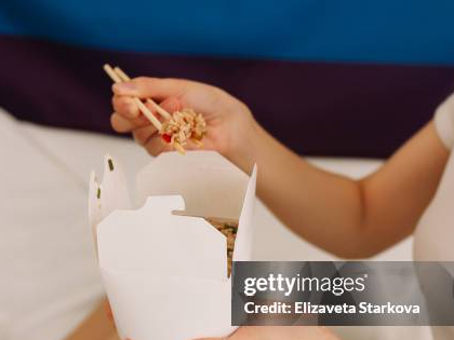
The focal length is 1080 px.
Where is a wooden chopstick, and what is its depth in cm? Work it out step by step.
Location: (134, 98)
Endpoints: (104, 65), (159, 131)
Apparent size = √((159 − 104)² + (131 − 65)²) = 86 px
Actual size ≈ 7.3 cm
Distance from the camera = focal length × actual size / apparent size = 1080 × 7.3 / 86 = 91.7 cm
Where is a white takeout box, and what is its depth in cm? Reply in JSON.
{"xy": [171, 248], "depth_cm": 82.6}
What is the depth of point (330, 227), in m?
1.09
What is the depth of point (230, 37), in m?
1.38
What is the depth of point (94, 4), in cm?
140.2
